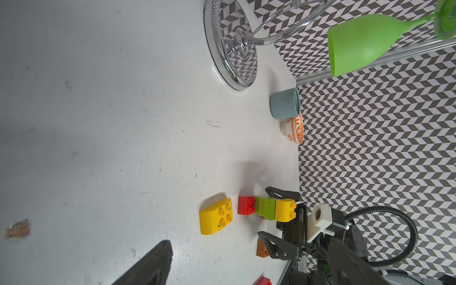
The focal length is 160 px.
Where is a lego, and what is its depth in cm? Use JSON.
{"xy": [216, 216], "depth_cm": 23.9}
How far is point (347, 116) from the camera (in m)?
0.716
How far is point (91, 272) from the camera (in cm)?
13.0
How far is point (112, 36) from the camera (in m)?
0.150
